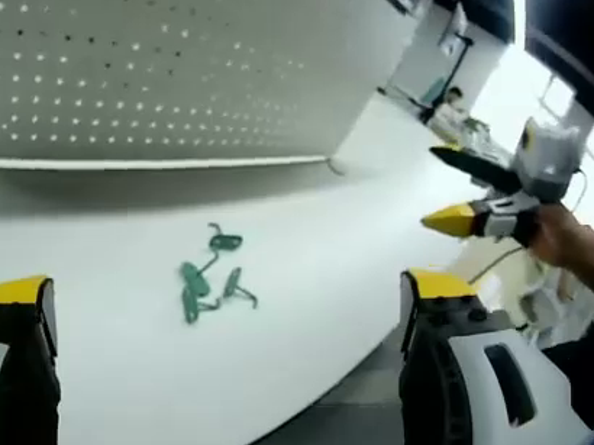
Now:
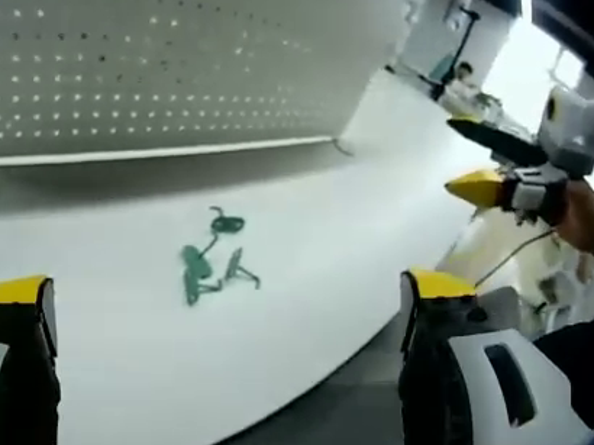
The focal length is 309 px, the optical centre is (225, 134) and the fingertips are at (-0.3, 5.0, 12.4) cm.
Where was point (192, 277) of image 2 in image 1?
[191, 295]
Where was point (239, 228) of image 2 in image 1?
[237, 246]
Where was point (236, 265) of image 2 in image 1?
[235, 285]
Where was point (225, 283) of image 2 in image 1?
[223, 302]
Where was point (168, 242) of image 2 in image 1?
[166, 258]
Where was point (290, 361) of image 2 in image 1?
[287, 381]
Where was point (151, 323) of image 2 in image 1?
[149, 341]
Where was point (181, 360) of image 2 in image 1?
[180, 379]
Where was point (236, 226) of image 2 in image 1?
[234, 244]
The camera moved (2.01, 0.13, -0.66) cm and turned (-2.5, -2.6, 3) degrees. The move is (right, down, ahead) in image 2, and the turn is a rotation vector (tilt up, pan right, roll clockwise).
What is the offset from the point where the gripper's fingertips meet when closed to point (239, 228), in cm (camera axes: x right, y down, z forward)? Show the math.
Same point in image 1: (237, 246)
Lens distortion: small
With the camera's turn undone = (237, 246) rotated by (2.5, 2.6, -3) degrees = (256, 230)
Shift in x = 256 − 239 = 17 px
Pixels from centre = 256 − 225 = 31 px
Depth = (focal length × move right − pixels from centre × move ahead) ÷ shift = (309 × 2.01 − 31 × (-0.66)) ÷ 17 = (621.09 − (-20.46)) ÷ 17 = 641.55 ÷ 17 = 37.7 cm
Right of the camera ≈ 1.9 cm
Down from the camera ≈ 11.8 cm
From the fingertips = (right, down, depth) − fingertips = (1.9, 11.8, 37.7) − (-0.3, 5.0, 12.4) = (2.2, 6.8, 25.3) cm
Would closing now pinch that exact spot? no
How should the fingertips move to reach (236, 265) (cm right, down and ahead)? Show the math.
Same point in image 1: (235, 285)
Lens distortion: noticeable, but triangulation still works here
With the camera's turn undone = (235, 285) rotated by (2.5, 2.6, -3) degrees = (256, 268)
Shift in x = 256 − 236 = 20 px
Pixels from centre = 256 − 225 = 31 px
Depth = (focal length × move right − pixels from centre × move ahead) ÷ shift = (309 × 2.01 − 31 × (-0.66)) ÷ 20 = (621.09 − (-20.46)) ÷ 20 = 641.55 ÷ 20 = 32.1 cm
Right of the camera ≈ 1.3 cm
Down from the camera ≈ 14.6 cm
From the fingertips = (right, down, depth) − fingertips = (1.3, 14.6, 32.1) − (-0.3, 5.0, 12.4) = (1.6, 9.6, 19.7) cm
Would closing now pinch that exact spot? no
